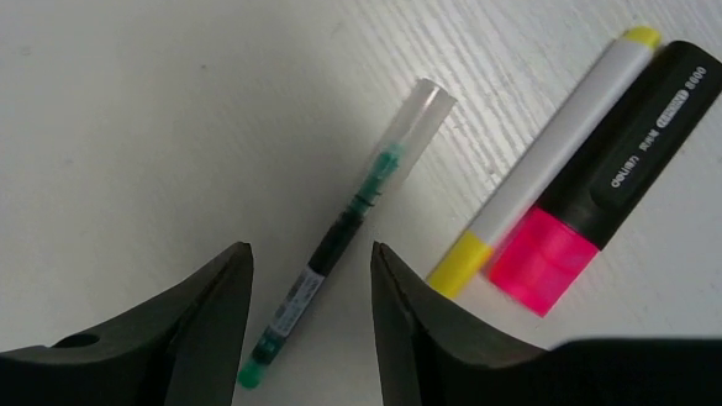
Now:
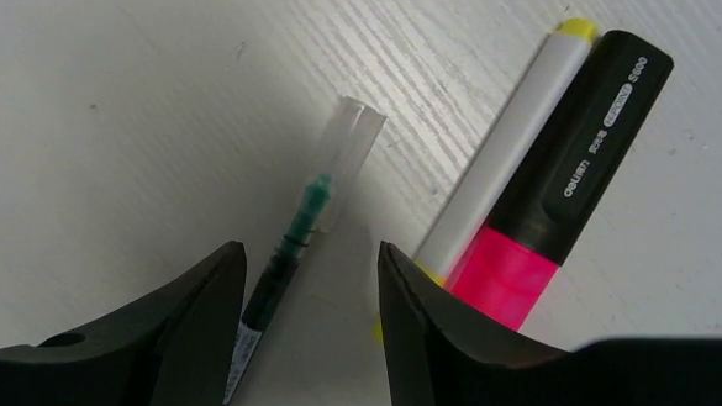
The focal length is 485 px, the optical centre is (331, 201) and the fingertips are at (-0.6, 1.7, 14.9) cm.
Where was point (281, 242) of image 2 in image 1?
[351, 200]
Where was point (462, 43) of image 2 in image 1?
[532, 41]
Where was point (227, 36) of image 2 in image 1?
[325, 16]
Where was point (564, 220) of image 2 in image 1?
[609, 208]
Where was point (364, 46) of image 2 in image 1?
[444, 36]
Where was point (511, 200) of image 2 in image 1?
[562, 185]
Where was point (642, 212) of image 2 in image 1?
[686, 212]
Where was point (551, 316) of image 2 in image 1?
[585, 296]
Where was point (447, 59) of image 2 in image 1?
[517, 54]
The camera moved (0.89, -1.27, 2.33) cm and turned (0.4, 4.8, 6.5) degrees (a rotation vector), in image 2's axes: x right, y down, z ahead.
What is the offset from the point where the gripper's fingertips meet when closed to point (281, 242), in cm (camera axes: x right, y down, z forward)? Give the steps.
Same point in image 1: (351, 200)
Lens distortion: small
With the camera's turn undone = (351, 200) rotated by (-0.4, -4.8, -6.5) degrees = (310, 203)
Parallax in y = 203 − 242 = -39 px
Pixels from centre = 203 − 201 = 2 px
Depth = (focal length × move down − pixels from centre × move ahead) / parallax = (485 × (-1.27) − 2 × 2.33) / (-39) = (-615.95 − 4.66) / (-39) = -620.61 / (-39) = 15.9 cm
Right of the camera = (x − centre x) × depth / focal length = (281 − 331) × 15.9 / 485 = -1.6 cm
Down from the camera = (y − centre y) × depth / focal length = (242 − 201) × 15.9 / 485 = 1.3 cm
Offset = (right, down, depth) − fingertips = (-1.6, 1.3, 15.9) − (-0.6, 1.7, 14.9) = (-1.0, -0.4, 1.0) cm
Would the fingertips close on that exact spot? maybe
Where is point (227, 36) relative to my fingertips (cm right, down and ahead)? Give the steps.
Same point in image 1: (325, 16)
Lens distortion: small
With the camera's turn undone = (325, 16) rotated by (-0.4, -4.8, -6.5) degrees = (264, 23)
Parallax in x = 264 − 227 = 37 px
Pixels from centre = 264 − 331 = -67 px
Depth = (focal length × move right − pixels from centre × move ahead) / parallax = (485 × 0.89 − (-67) × 2.33) / 37 = (431.65 − (-156.11)) / 37 = 587.76 / 37 = 15.9 cm
Right of the camera = (x − centre x) × depth / focal length = (227 − 331) × 15.9 / 485 = -3.4 cm
Down from the camera = (y − centre y) × depth / focal length = (36 − 201) × 15.9 / 485 = -5.4 cm
Offset = (right, down, depth) − fingertips = (-3.4, -5.4, 15.9) − (-0.6, 1.7, 14.9) = (-2.8, -7.1, 1.0) cm
Would the fingertips close on that exact spot? no
